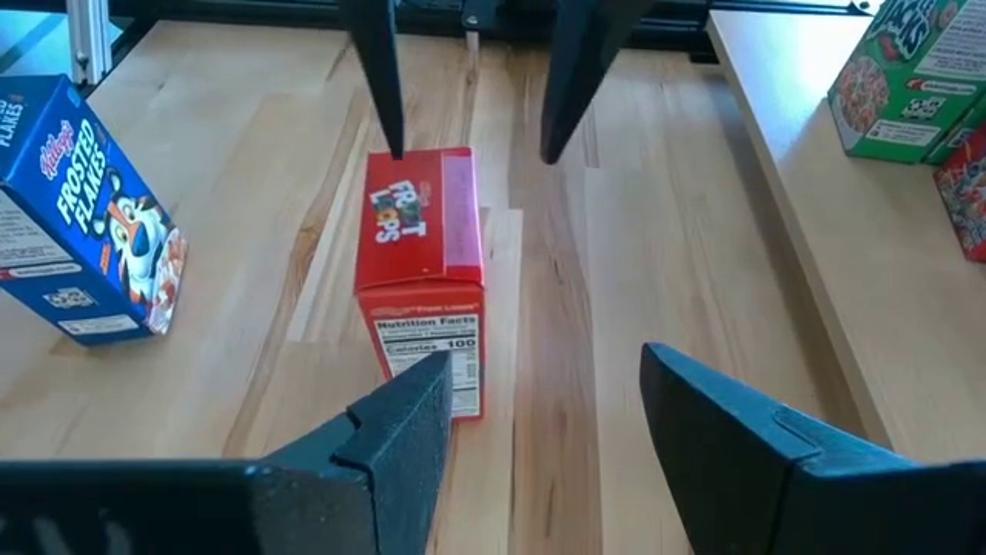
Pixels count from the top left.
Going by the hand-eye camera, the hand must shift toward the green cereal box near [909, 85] up.
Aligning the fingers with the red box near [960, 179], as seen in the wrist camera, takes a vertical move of eight millimetres up.
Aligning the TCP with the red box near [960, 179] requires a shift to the right.
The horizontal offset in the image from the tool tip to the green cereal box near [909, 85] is two hundred nineteen millimetres to the right.
